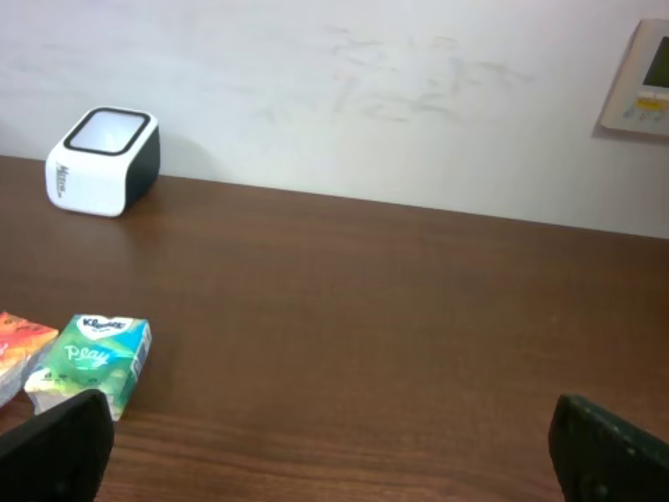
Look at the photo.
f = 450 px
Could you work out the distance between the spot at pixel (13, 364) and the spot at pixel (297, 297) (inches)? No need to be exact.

about 9 inches

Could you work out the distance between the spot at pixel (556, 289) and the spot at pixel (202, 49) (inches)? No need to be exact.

about 20 inches

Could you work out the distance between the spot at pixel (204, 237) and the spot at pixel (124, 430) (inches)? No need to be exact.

about 10 inches

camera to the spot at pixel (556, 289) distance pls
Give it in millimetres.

about 491 millimetres

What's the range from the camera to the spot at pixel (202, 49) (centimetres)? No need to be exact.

about 55 centimetres

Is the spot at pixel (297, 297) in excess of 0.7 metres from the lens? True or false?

false

